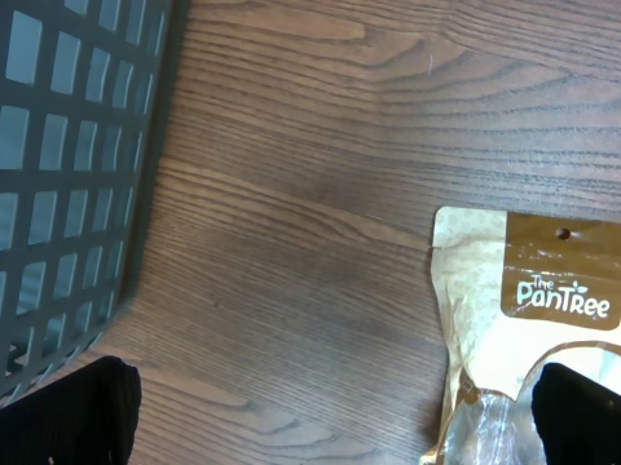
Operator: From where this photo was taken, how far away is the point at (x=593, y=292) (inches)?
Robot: Around 9.3 inches.
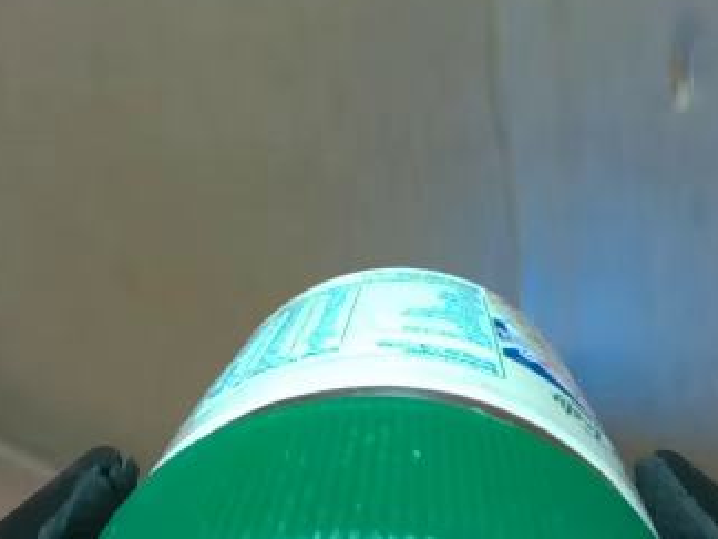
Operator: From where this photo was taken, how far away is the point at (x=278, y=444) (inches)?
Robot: Around 2.8 inches.
